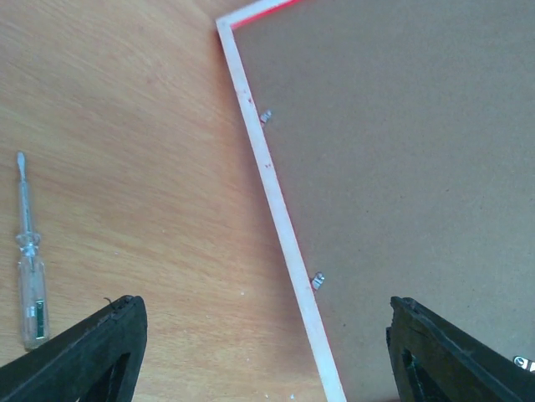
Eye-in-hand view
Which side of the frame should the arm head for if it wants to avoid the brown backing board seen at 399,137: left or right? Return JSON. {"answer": "left"}
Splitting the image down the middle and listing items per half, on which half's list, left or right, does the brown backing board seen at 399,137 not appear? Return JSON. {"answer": "left"}
